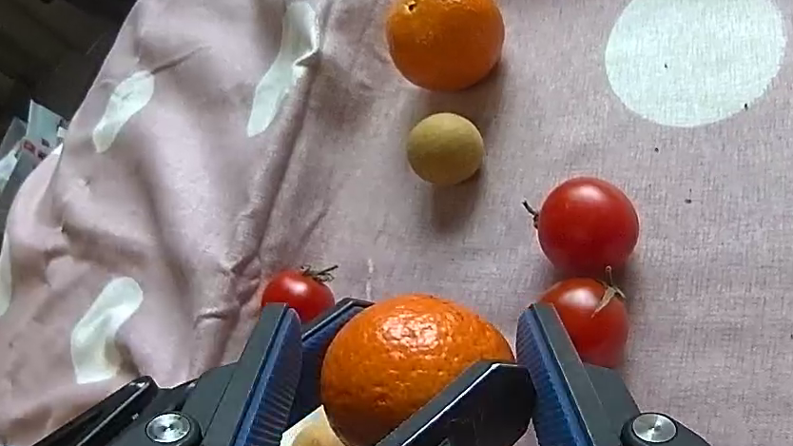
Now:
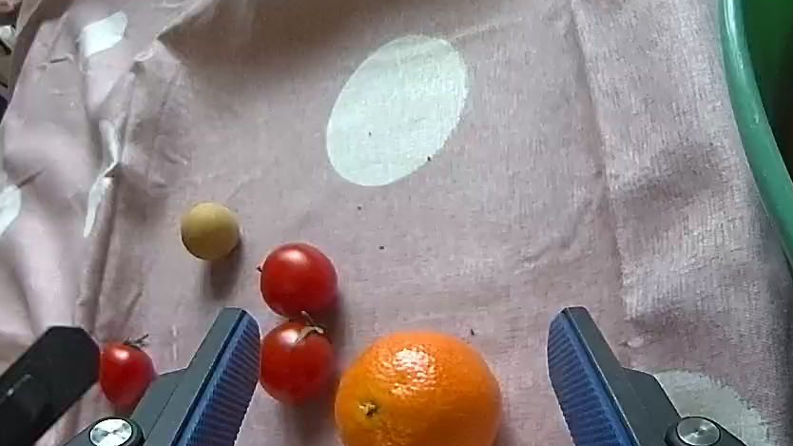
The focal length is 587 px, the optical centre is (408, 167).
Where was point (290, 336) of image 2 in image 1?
[581, 297]
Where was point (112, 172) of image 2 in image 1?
[308, 61]
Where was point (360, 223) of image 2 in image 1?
[659, 168]
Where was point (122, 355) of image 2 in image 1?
[297, 287]
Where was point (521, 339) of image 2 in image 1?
out of view
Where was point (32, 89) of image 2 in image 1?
out of view
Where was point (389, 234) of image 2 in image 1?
[698, 186]
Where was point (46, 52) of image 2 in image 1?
out of view
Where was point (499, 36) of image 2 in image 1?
out of view
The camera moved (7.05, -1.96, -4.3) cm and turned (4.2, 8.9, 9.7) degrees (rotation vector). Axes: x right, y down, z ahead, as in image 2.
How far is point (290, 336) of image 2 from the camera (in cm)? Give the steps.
In image 1: (581, 297)
Lens distortion: too large to triangulate
Estimated depth ≈ 19.2 cm
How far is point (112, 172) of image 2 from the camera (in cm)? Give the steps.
In image 1: (308, 61)
Lens distortion: too large to triangulate
Estimated depth ≈ 28.4 cm
